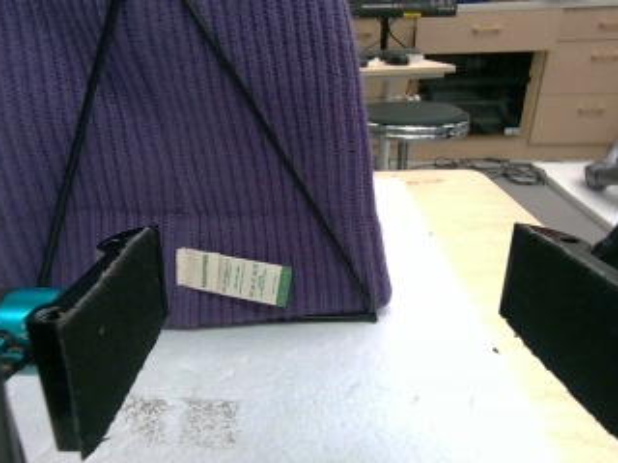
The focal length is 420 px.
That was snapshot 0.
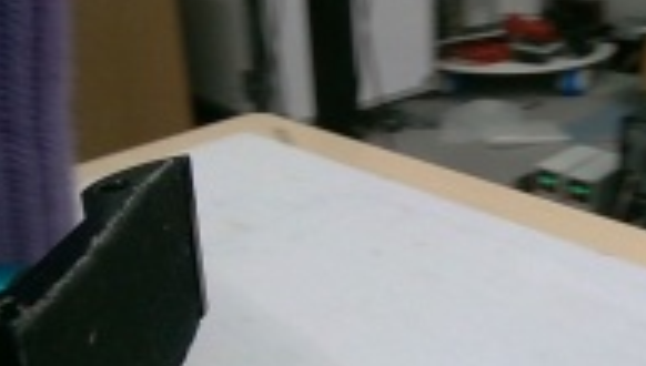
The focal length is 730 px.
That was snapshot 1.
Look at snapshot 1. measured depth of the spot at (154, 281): 91 millimetres
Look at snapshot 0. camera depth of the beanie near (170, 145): 194 millimetres
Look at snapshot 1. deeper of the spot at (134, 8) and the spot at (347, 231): The spot at (134, 8)
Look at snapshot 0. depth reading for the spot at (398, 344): 211 millimetres
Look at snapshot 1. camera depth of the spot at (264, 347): 396 millimetres
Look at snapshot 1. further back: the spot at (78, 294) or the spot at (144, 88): The spot at (144, 88)
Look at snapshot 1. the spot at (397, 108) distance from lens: 2828 millimetres
